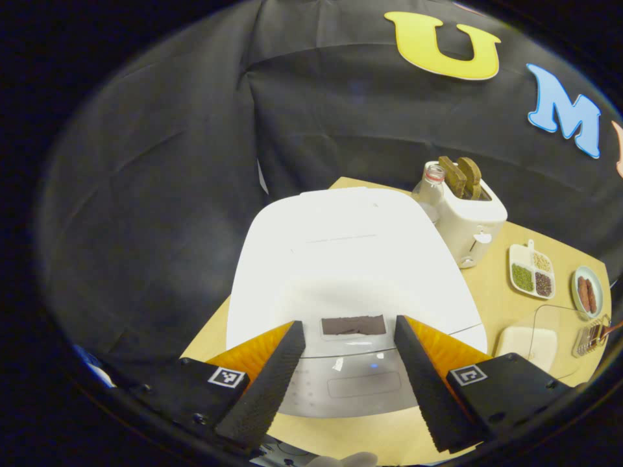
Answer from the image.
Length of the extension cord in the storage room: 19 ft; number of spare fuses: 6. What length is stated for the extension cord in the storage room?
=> 19 ft
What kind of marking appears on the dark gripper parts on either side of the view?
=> Square black-and-white fiducial markers
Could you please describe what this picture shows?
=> A wide-angle view from a gripper shows a large white appliance on a light yellow table, with a toaster holding bread, a bottle and dishes of food to the right, in front of a black cloth backdrop with colourful letters.
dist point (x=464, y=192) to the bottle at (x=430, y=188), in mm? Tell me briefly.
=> The Euclidean distance from point (x=464, y=192) to the bottle at (x=430, y=188) measures 95 millimetres.
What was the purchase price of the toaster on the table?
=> The price of the toaster cannot be determined from the photo.
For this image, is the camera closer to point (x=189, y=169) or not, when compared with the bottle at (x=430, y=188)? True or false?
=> false
